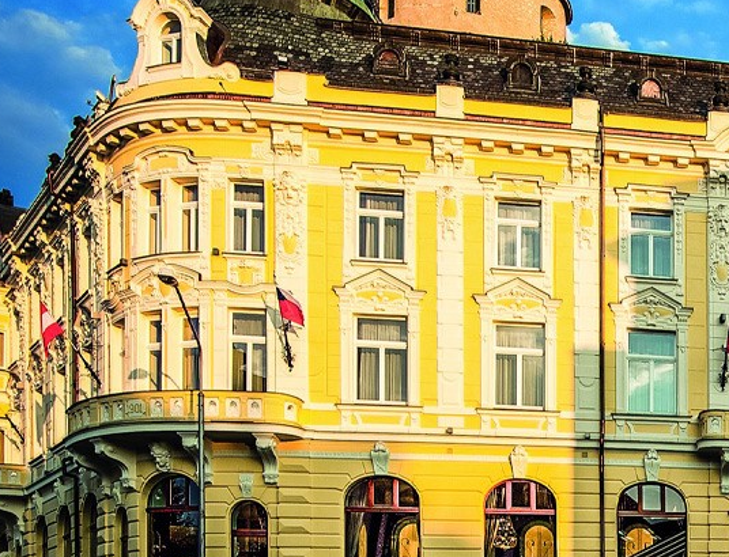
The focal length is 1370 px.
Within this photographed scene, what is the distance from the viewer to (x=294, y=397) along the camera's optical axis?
37.0 meters

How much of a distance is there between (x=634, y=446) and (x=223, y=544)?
1189 centimetres

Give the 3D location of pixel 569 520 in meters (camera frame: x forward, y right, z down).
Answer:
(38.56, 5.77, 6.85)

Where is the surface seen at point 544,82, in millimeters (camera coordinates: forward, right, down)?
(41863, 5542, -6050)

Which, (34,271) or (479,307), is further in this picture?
(34,271)

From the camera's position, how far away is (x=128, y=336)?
128 ft

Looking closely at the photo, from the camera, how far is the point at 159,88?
3909 cm

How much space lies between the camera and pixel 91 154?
40846mm

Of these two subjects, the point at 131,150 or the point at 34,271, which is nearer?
the point at 131,150

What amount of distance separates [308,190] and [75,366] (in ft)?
37.8

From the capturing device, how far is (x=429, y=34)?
139ft

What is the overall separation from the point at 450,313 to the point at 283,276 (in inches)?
192

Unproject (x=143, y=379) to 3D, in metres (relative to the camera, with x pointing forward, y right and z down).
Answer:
(38.54, -6.13, 2.81)

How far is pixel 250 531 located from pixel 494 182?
11937mm

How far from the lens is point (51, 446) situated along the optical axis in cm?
4713

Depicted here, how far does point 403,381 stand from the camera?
38.7 metres

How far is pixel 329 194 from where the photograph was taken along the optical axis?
38594 mm

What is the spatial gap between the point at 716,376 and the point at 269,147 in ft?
47.8

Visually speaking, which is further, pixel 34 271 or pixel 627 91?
pixel 34 271

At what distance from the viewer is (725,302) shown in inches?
1576

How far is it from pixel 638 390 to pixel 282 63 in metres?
14.1
